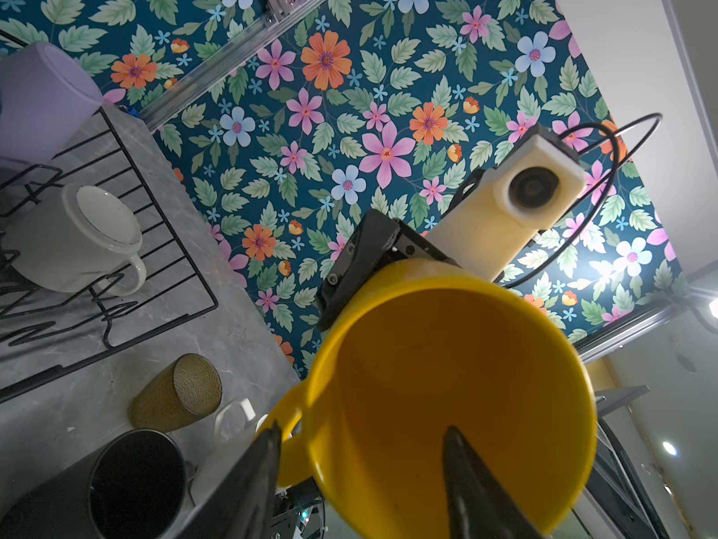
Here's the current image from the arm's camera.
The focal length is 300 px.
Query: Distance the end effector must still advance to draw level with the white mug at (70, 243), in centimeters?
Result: Still 21.2cm.
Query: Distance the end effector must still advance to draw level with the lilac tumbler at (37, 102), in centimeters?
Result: Still 26.7cm.
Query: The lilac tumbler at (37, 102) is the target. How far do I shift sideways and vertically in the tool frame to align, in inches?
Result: It's 12.0in left and 3.8in up in the gripper's frame.
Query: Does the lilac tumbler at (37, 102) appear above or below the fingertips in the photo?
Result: In the photo, the lilac tumbler at (37, 102) is above the fingertips.
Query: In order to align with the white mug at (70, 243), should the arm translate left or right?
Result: Left, I think.
